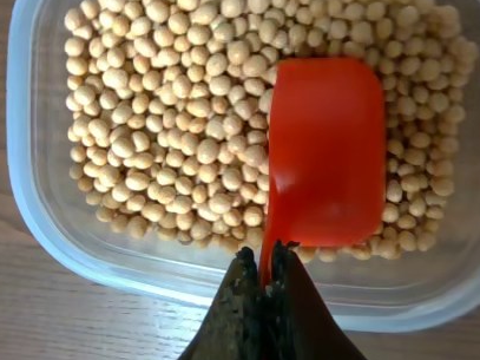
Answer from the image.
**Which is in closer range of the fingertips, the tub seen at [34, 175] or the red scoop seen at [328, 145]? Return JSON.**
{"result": "red scoop"}

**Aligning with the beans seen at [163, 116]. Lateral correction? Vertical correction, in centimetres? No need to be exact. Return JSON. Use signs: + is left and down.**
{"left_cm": 3, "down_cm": -3}

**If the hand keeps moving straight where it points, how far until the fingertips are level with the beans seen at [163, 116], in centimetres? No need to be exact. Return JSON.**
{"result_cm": 5}

